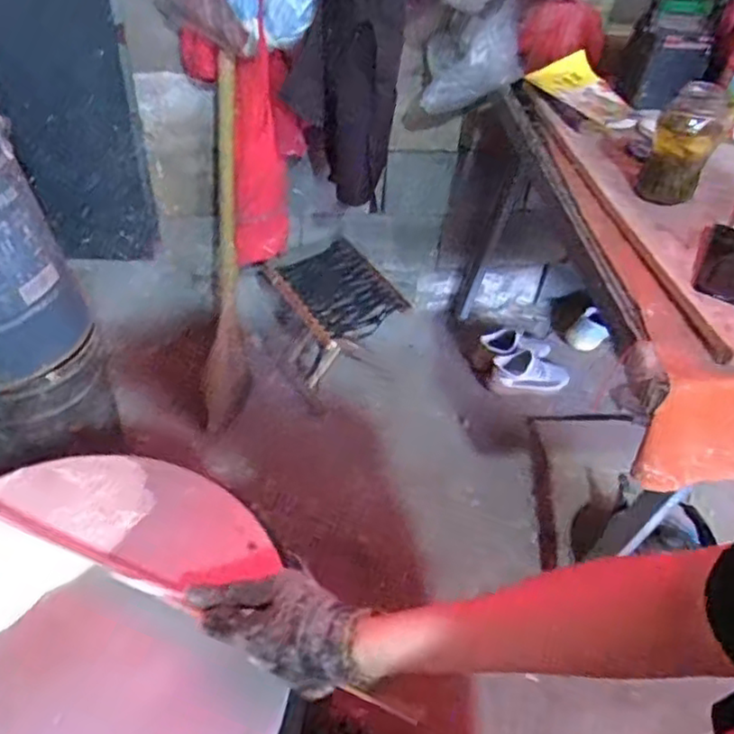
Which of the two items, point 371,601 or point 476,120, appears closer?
point 371,601

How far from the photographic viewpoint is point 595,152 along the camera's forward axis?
3.747 feet

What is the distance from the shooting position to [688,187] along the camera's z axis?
102.3cm

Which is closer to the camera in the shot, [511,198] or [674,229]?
[674,229]

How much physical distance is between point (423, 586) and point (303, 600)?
0.947m

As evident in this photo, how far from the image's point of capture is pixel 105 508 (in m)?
0.624

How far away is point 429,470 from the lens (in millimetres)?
1549

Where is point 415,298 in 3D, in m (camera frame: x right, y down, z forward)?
(0.145, -0.205, 1.979)

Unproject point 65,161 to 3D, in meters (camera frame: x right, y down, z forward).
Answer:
(-0.690, -0.470, 1.523)

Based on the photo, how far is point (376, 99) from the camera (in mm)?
1445

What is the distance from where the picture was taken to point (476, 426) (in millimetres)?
1717

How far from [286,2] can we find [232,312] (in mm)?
773

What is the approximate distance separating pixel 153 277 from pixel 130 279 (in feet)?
0.196

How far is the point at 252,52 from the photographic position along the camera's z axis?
4.042ft

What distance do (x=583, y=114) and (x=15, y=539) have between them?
43.94 inches

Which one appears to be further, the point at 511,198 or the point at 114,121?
the point at 511,198

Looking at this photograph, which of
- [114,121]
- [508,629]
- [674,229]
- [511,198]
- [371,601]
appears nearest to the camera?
[508,629]

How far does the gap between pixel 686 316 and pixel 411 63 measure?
2.781ft

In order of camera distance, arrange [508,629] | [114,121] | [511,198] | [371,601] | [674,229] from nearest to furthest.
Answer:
1. [508,629]
2. [674,229]
3. [371,601]
4. [114,121]
5. [511,198]

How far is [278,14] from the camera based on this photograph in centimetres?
120.8

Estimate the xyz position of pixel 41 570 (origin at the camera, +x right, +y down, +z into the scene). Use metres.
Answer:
(-0.266, 0.166, 0.560)

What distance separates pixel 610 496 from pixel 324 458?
2.332 feet

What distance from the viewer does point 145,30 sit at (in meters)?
1.347
